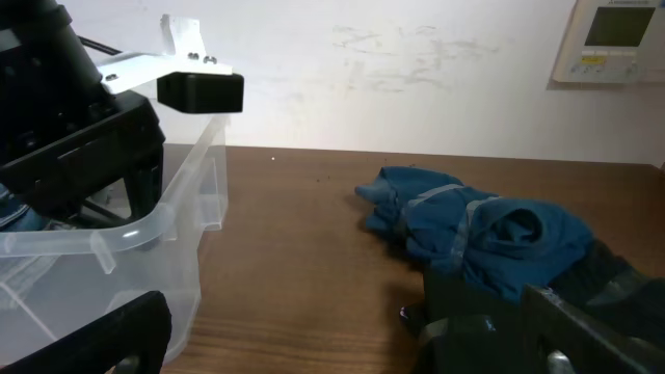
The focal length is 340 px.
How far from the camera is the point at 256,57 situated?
560mm

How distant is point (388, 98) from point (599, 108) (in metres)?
0.363

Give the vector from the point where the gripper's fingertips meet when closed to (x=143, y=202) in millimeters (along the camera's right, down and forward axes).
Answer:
(-112, -25, 108)

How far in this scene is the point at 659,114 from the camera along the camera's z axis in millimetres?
574

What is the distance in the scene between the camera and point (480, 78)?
1.837 ft

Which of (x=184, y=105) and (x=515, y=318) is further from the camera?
(x=184, y=105)

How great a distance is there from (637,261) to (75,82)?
536 mm

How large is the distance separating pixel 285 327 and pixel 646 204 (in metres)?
0.552

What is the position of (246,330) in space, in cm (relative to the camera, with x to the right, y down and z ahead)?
(-7.1, 12.4, 28.7)

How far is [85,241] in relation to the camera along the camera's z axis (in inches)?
7.18

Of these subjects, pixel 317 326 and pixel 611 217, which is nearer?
pixel 317 326

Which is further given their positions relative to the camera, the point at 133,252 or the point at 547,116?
the point at 547,116

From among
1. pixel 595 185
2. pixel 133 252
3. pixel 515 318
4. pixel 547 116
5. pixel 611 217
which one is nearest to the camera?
pixel 515 318

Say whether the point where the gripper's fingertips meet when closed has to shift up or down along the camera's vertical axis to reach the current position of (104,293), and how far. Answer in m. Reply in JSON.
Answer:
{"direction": "down", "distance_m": 0.034}

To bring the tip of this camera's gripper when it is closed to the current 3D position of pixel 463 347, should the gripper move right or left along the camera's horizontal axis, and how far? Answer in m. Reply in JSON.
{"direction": "right", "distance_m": 0.086}

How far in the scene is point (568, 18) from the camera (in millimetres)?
510

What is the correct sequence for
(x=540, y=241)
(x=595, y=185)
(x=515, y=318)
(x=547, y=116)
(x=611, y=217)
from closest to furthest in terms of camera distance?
1. (x=515, y=318)
2. (x=540, y=241)
3. (x=611, y=217)
4. (x=595, y=185)
5. (x=547, y=116)

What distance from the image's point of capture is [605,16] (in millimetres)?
497

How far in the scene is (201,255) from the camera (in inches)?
14.48

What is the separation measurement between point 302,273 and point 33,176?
25.0 centimetres

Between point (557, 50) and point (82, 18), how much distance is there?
2.517ft

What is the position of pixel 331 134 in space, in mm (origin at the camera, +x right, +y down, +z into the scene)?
(5, -94, 621)

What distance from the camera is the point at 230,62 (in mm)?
566

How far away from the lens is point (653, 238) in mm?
418

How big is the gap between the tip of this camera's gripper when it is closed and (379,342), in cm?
21.3

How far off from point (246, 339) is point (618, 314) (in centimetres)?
30.3

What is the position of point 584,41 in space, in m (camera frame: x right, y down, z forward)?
(0.394, -0.224, 0.516)
